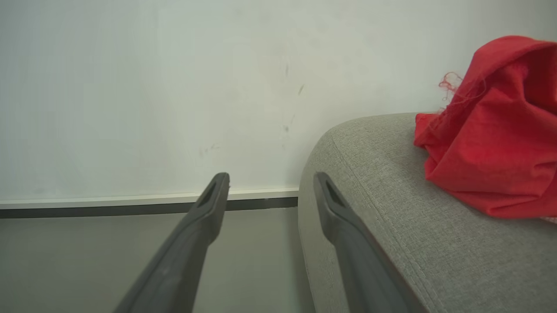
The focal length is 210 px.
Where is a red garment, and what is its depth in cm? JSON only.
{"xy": [491, 143], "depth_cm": 13.7}
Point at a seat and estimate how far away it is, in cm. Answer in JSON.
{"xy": [392, 225], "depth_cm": 17.8}
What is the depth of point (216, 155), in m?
0.515
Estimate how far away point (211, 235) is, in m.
0.089
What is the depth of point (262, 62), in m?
0.407
